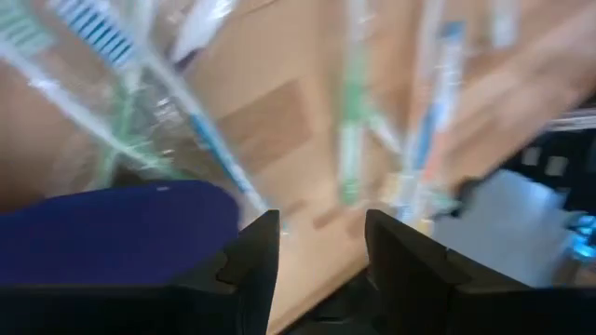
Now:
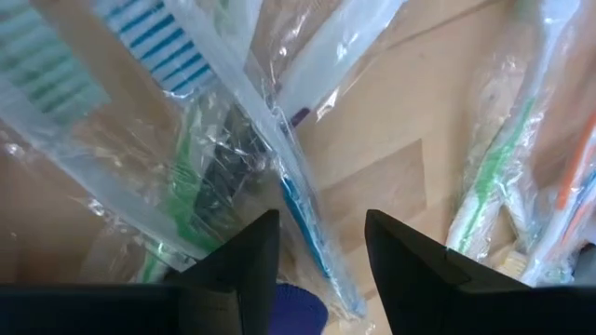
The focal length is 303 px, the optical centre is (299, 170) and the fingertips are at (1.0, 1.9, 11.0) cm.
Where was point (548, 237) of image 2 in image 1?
[419, 160]
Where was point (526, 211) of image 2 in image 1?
[395, 137]
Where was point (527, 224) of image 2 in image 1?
[398, 148]
